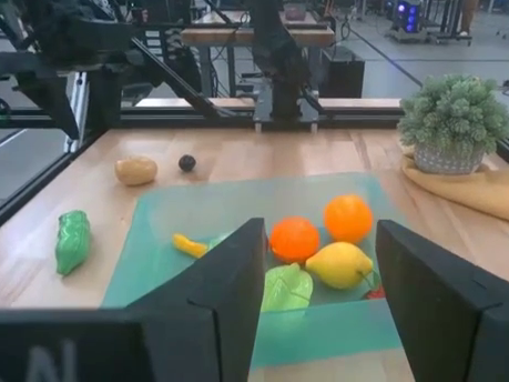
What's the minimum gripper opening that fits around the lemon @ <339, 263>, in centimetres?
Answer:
Roughly 4.6 cm.
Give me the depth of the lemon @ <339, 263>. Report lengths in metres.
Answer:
The camera is 0.331 m from the lemon @ <339, 263>.
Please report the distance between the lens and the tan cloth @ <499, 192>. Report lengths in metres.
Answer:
Around 0.459 m.
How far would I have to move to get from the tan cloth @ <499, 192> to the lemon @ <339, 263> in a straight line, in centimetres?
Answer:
Roughly 26.5 cm in a straight line.
